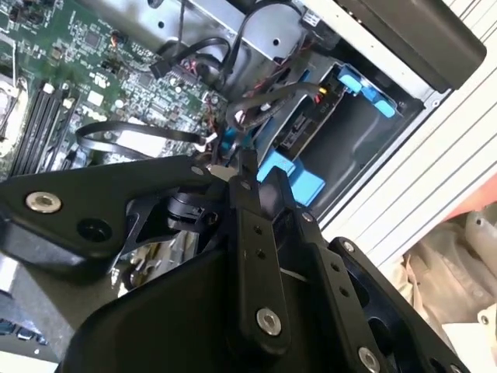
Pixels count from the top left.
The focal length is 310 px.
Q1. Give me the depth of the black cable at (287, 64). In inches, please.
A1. 9.8 inches

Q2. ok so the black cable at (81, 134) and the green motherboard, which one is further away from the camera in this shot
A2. the green motherboard

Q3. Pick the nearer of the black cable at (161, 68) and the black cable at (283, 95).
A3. the black cable at (283, 95)

